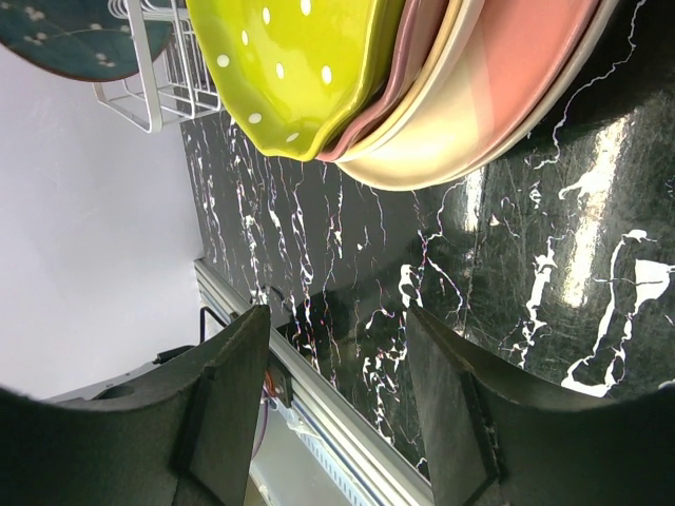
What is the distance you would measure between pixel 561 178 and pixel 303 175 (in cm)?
24.7

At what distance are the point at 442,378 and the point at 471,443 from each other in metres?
0.022

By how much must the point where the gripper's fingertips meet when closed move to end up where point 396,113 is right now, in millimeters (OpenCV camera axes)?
(23, -75, 11)

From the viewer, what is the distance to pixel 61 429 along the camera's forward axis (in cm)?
4.4

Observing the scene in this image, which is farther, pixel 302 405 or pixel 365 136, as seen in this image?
pixel 302 405

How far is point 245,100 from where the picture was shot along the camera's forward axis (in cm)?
23.5

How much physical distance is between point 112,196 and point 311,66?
68.1 cm

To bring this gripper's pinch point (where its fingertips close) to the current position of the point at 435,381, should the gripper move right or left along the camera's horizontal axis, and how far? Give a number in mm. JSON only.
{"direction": "right", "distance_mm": 25}

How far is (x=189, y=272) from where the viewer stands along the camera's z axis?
875 mm

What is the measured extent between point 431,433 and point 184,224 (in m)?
0.805

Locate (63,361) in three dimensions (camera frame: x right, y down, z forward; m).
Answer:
(-0.534, 0.199, 0.785)

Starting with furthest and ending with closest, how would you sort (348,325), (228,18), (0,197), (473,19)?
1. (0,197)
2. (348,325)
3. (228,18)
4. (473,19)

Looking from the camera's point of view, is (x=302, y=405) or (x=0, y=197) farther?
(x=0, y=197)

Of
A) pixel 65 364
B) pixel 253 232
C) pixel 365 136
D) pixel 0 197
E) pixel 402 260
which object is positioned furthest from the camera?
pixel 65 364

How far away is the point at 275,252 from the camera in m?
0.500

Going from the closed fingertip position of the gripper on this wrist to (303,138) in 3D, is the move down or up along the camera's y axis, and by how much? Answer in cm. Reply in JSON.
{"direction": "up", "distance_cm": 7.5}

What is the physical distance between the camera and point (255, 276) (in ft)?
1.912

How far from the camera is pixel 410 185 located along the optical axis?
202 mm

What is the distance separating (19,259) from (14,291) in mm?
58

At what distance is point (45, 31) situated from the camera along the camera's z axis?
448 mm

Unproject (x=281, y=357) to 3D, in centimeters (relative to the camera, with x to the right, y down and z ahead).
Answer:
(-8.6, 14.2, 58.4)

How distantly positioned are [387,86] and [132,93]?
611 mm

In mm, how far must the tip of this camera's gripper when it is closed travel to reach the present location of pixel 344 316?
259

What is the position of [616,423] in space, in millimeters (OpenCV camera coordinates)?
(28, 17, 41)

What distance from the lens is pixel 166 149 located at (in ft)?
2.485

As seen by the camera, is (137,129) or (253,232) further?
(137,129)

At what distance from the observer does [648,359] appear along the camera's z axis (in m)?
0.185
